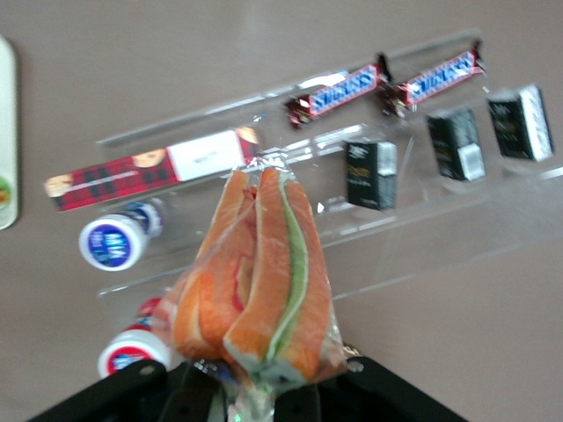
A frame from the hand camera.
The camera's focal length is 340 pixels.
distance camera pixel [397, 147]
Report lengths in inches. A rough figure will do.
19
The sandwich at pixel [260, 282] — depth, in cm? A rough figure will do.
11
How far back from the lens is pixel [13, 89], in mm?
444
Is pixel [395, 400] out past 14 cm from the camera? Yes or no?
No
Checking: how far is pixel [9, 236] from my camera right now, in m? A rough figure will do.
0.50
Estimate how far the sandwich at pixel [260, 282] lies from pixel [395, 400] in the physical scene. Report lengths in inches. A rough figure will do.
2
